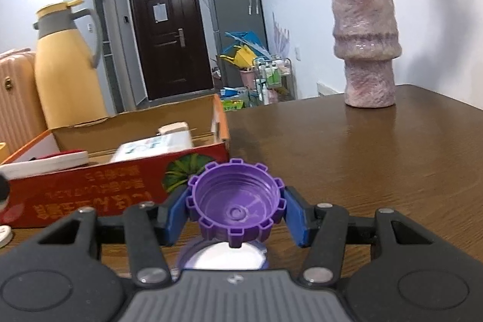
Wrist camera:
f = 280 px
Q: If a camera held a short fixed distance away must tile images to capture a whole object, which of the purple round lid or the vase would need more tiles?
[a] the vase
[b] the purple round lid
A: a
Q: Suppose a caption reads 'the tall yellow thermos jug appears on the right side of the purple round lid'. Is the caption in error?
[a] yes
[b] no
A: a
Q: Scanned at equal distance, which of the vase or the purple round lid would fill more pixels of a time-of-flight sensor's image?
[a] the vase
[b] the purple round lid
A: a
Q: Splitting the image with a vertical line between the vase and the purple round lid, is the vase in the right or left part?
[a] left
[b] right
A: b
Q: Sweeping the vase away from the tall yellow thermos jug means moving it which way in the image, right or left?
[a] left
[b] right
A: b
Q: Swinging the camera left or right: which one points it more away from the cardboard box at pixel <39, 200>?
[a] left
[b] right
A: b
